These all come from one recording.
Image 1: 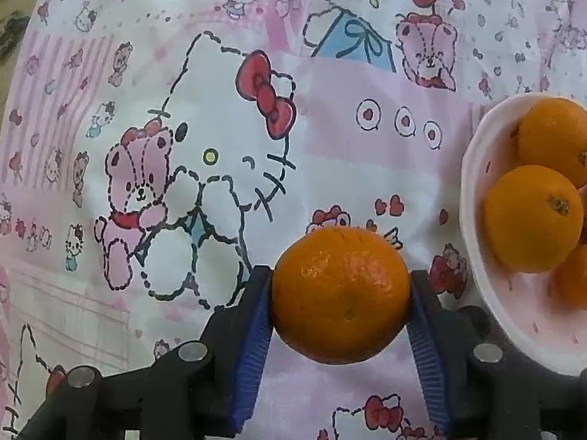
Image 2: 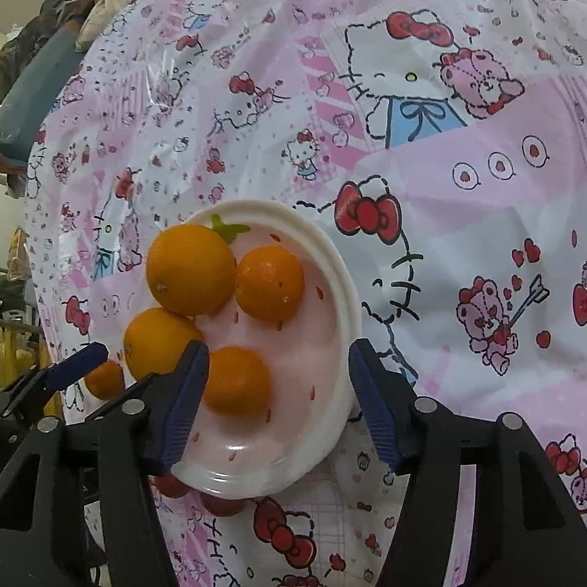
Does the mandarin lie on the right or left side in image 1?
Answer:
right
